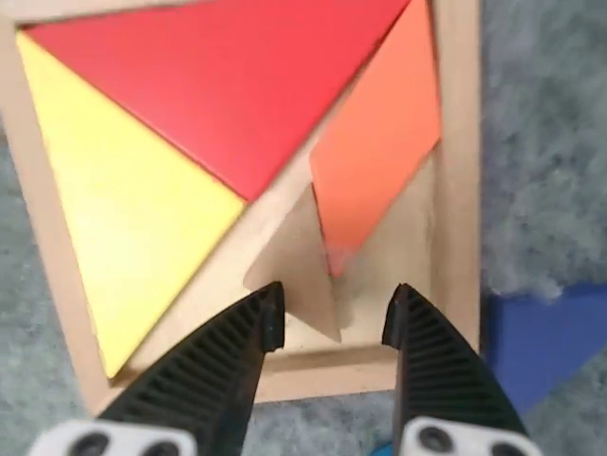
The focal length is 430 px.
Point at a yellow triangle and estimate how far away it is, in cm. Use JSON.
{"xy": [115, 210], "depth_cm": 12.5}
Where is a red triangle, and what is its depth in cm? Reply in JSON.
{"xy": [219, 77], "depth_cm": 11.5}
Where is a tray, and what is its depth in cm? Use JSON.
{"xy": [455, 190], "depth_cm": 12.0}
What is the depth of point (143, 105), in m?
0.116
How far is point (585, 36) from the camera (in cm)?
11.5
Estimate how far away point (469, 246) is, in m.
0.124
